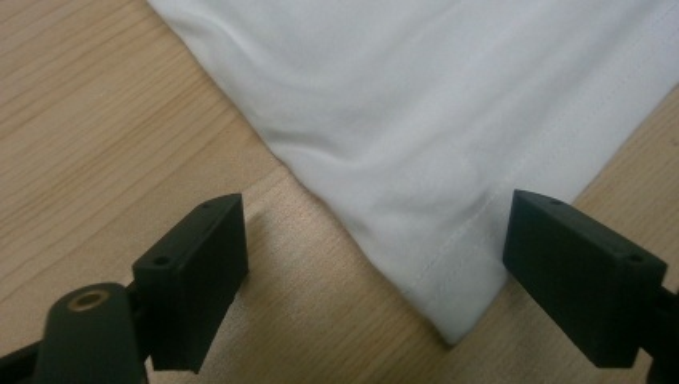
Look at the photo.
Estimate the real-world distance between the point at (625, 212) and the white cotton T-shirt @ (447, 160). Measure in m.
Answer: 0.063
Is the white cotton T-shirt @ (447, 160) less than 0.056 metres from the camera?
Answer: No.
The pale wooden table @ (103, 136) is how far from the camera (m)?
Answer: 0.119
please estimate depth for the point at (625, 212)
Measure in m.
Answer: 0.117
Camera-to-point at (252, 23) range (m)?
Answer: 0.130
